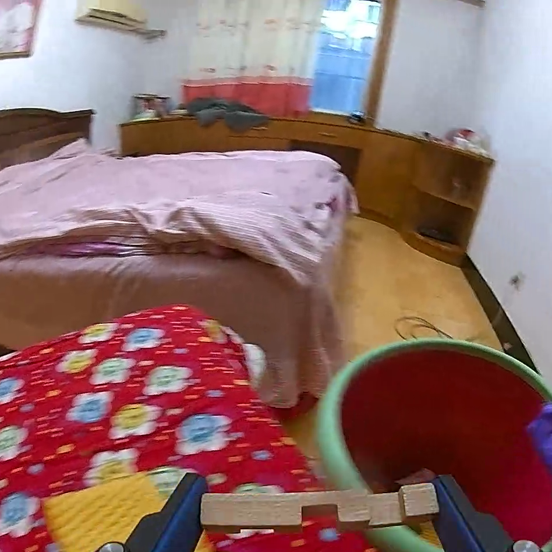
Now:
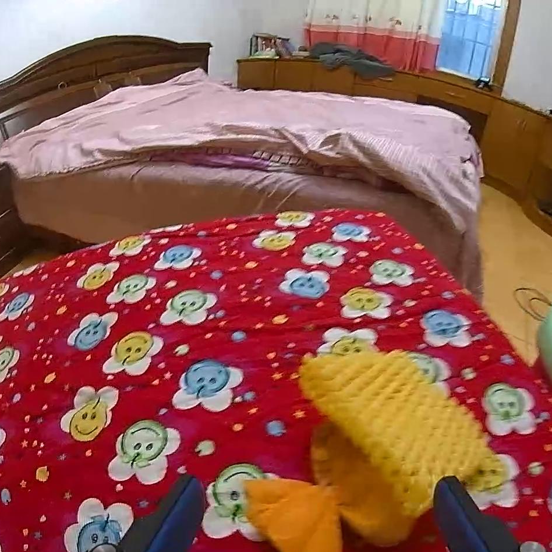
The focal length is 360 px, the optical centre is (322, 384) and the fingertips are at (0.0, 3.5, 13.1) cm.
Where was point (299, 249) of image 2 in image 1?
[94, 368]
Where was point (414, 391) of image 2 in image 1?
[141, 512]
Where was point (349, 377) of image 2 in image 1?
[78, 510]
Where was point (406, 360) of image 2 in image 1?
[148, 479]
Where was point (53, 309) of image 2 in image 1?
out of view
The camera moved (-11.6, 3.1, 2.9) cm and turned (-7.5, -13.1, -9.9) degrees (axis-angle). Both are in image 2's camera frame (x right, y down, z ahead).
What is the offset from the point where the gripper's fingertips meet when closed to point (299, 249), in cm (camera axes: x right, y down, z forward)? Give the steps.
Same point in image 1: (94, 368)
Lens distortion: too large to triangulate
Depth by eye: about 29.3 cm
Right of the camera: about -2.0 cm
Down from the camera: about -11.6 cm
Offset = (right, down, depth) - fingertips = (-2.0, -11.6, 29.3) - (0.0, 3.5, 13.1) = (-2.0, -15.1, 16.2) cm
Would the fingertips close on that exact spot? no
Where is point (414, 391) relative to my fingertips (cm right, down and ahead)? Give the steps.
Same point in image 1: (141, 512)
Lens distortion: too large to triangulate
Depth by eye: about 16.6 cm
Right of the camera = (x - centre x) * depth / focal length = (414 - 322) * 16.6 / 360 = 4.2 cm
Down from the camera = (y - centre y) * depth / focal length = (391 - 384) * 16.6 / 360 = 0.3 cm
Offset = (right, down, depth) - fingertips = (4.2, 0.3, 16.6) - (0.0, 3.5, 13.1) = (4.2, -3.2, 3.5) cm
Would the fingertips close on that exact spot? no
